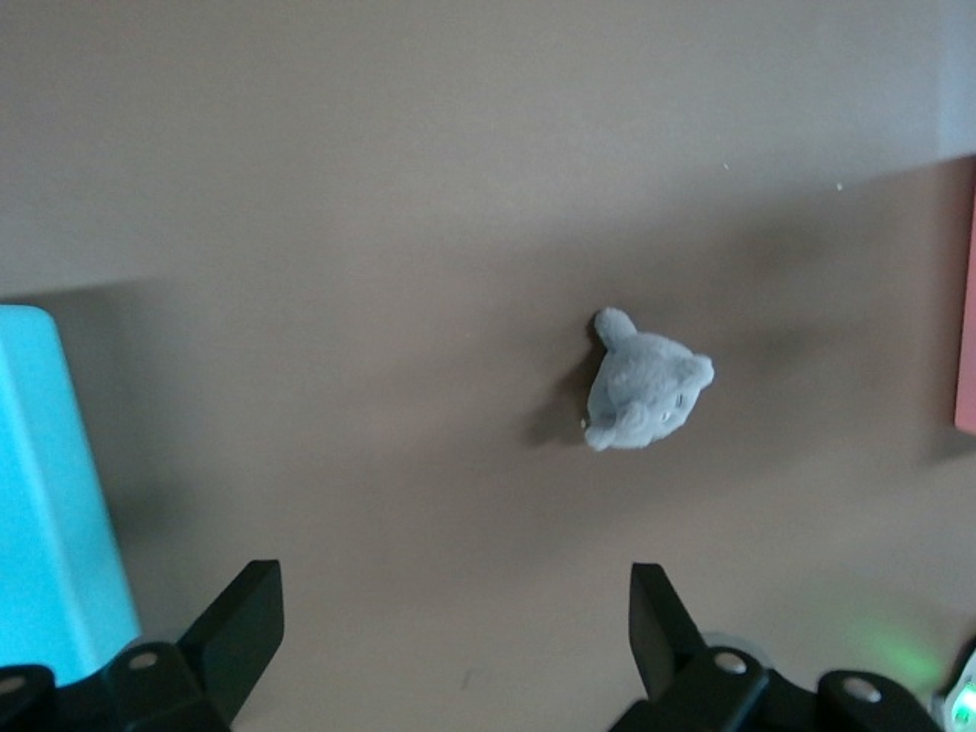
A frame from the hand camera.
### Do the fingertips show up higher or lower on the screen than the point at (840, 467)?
lower

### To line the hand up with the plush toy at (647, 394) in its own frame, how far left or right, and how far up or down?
12.0 cm to the right and 2.4 cm up

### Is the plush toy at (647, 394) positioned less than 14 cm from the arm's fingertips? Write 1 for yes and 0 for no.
0

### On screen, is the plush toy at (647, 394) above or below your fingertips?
above

